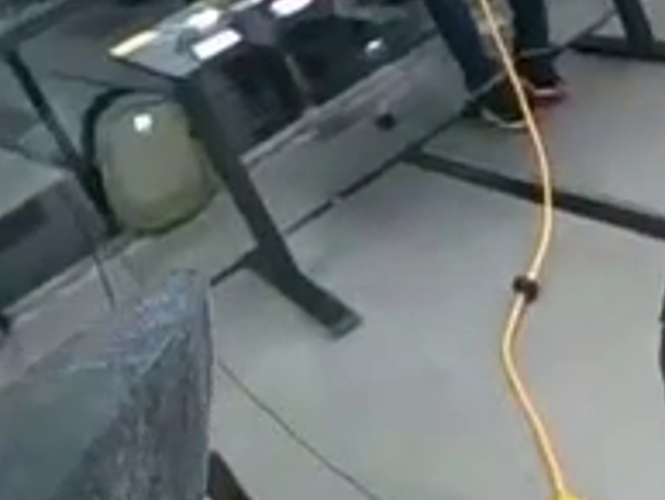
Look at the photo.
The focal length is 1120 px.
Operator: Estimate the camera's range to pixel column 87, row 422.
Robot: 7 cm
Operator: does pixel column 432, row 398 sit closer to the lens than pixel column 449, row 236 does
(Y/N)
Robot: Y
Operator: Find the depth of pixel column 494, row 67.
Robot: 339 cm
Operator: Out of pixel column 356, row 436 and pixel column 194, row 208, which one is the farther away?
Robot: pixel column 194, row 208
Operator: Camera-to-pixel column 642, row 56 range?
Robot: 330 cm
